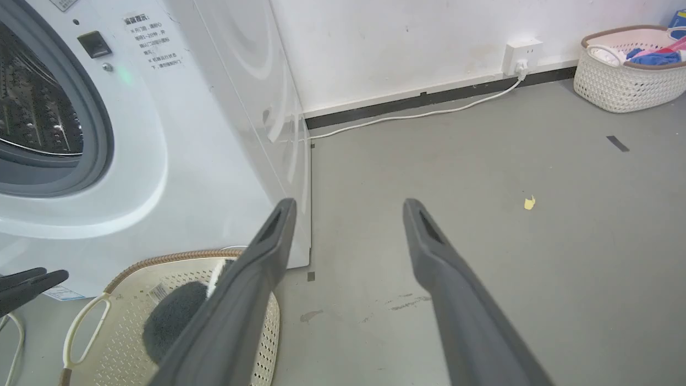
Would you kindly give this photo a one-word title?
Laundry
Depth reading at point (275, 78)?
about 56.2 cm
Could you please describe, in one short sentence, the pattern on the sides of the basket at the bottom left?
Its sides are covered in rows of small holes.
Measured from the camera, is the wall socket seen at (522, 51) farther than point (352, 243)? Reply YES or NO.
YES
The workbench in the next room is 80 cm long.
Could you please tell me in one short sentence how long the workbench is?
The workbench is 80 cm long.
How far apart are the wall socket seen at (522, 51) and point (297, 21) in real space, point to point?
about 64.2 cm
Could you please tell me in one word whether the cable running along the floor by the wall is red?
White
